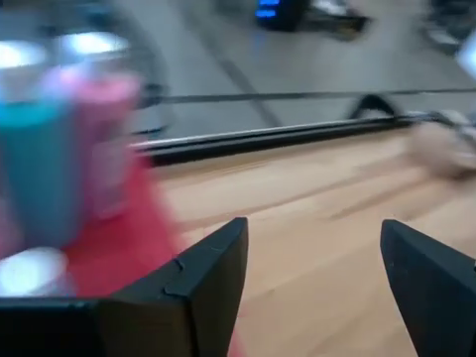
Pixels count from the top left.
Turned upside down, would this picture show the bottle at column 26, row 113 on the gripper's right?
(1) yes (2) no
(1) yes
Would rotating the camera to the right push the white cap at column 26, row 276 further from the centre of view?
(1) yes (2) no
(1) yes
Imagine wiping the image blank with a sideways stroke beginning at the left border. Does the white cap at column 26, row 276 vanish ahead of the centre point?
(1) no (2) yes
(2) yes
